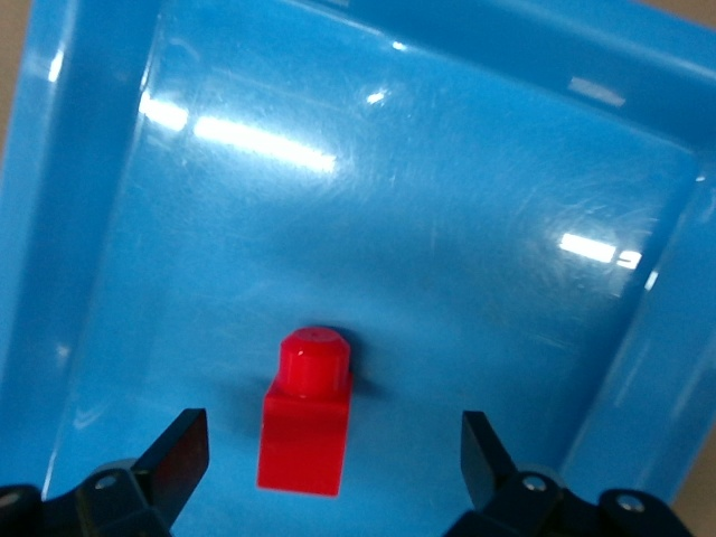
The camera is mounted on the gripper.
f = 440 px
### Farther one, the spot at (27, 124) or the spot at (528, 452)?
spot at (528, 452)

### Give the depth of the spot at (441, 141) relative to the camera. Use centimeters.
16.6

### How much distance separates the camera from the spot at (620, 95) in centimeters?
15.3

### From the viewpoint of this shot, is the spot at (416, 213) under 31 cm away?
yes

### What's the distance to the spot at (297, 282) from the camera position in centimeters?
17.7

